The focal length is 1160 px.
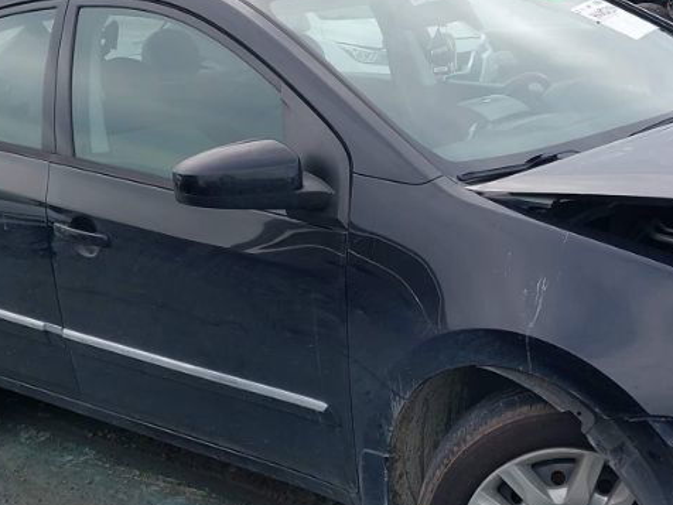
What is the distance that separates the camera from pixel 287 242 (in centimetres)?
306

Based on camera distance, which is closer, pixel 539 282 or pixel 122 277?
pixel 539 282

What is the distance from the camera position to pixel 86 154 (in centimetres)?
364

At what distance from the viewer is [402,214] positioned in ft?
9.32

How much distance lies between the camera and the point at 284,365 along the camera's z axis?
3.15 metres

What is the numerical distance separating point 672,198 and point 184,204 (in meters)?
1.34

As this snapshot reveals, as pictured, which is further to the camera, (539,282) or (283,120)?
(283,120)

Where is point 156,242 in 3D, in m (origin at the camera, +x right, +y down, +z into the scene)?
(-0.51, -0.03, 3.38)

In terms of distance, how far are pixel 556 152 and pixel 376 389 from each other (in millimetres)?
799

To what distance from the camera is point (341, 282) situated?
116 inches

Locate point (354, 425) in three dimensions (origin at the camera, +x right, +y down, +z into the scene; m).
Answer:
(0.05, 0.45, 3.02)

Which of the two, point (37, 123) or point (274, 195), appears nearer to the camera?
point (274, 195)

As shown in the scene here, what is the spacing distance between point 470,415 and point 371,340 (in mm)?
317

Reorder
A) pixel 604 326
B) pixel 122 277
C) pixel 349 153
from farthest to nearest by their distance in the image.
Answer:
pixel 122 277
pixel 349 153
pixel 604 326

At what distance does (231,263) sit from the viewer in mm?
3190

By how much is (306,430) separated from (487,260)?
0.80 metres

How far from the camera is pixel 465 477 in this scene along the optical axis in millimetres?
2735

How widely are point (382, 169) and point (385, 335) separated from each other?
415mm

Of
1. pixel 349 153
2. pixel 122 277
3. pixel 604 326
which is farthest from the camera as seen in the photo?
pixel 122 277

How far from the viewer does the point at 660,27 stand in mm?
4077

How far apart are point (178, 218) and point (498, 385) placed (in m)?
1.04

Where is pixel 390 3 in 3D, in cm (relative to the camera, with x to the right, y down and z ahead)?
(17, -75, 357)

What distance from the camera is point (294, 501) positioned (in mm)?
3834
